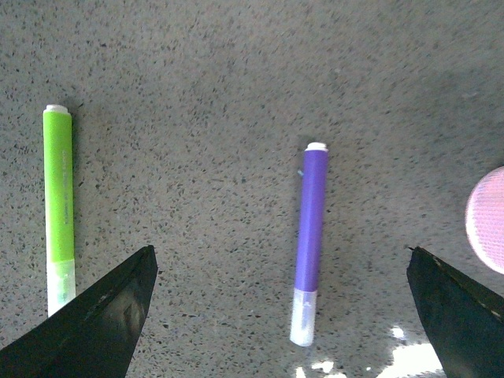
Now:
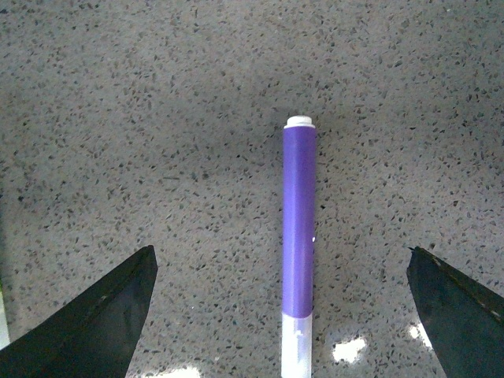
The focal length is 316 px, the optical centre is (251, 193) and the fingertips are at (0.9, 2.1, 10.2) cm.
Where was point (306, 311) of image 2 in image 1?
[314, 288]
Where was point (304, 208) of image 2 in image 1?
[316, 211]
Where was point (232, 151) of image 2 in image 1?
[265, 164]
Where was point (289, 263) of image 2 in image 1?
[303, 251]
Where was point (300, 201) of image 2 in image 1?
[314, 205]
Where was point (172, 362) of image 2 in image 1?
[203, 326]
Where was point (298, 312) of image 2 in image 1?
[307, 288]
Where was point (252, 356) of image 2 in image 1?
[267, 324]
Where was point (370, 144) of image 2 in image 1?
[365, 167]
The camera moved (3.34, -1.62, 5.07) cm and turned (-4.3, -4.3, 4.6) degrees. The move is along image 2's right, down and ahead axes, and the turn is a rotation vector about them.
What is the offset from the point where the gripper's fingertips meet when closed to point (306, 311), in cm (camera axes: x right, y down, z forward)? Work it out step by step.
Match in image 1: (314, 288)
Lens distortion: small
With the camera's turn undone = (314, 288) rotated by (4.3, 4.3, -4.6) degrees = (344, 258)
Shift in y = 258 - 311 = -53 px
Pixels from centre = 258 - 193 = 65 px
Depth = (focal length × move down - pixels from centre × move ahead) / shift = (316 × (-1.62) - 65 × 5.07) / (-53) = (-511.92 - 329.55) / (-53) = -841.47 / (-53) = 15.9 cm
Right of the camera = (x - centre x) × depth / focal length = (306 - 251) × 15.9 / 316 = 2.8 cm
Down from the camera = (y - centre y) × depth / focal length = (311 - 193) × 15.9 / 316 = 5.9 cm
Offset = (right, down, depth) - fingertips = (2.8, 5.9, 15.9) - (0.9, 2.1, 10.2) = (1.9, 3.8, 5.7) cm
If I closed now, would that point be between the fingertips? no
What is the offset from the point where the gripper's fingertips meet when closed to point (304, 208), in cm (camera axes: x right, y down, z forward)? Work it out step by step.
Match in image 1: (316, 211)
Lens distortion: small
With the camera's turn undone = (316, 211) rotated by (4.3, 4.3, -4.6) degrees = (341, 181)
Shift in x = 341 - 304 = 37 px
Pixels from centre = 341 - 251 = 90 px
Depth = (focal length × move right - pixels from centre × move ahead) / shift = (316 × 3.34 - 90 × 5.07) / 37 = (1055.44 - 456.3) / 37 = 599.14 / 37 = 16.2 cm
Right of the camera = (x - centre x) × depth / focal length = (304 - 251) × 16.2 / 316 = 2.7 cm
Down from the camera = (y - centre y) × depth / focal length = (208 - 193) × 16.2 / 316 = 0.8 cm
Offset = (right, down, depth) - fingertips = (2.7, 0.8, 16.2) - (0.9, 2.1, 10.2) = (1.8, -1.3, 6.0) cm
If I closed now, would that point be between the fingertips? no
